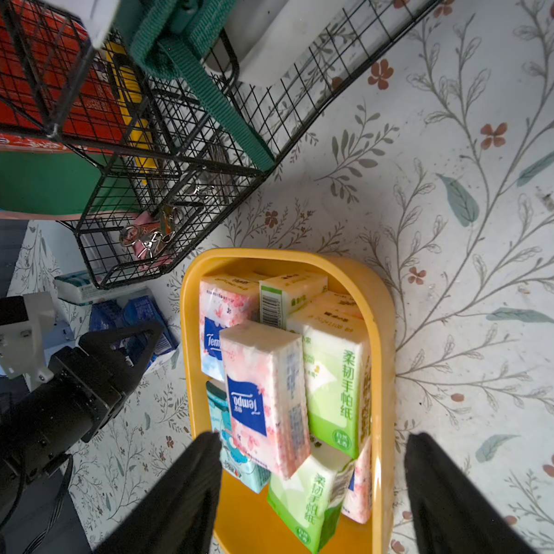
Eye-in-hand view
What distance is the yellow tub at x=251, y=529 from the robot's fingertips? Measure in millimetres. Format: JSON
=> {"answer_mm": 246}
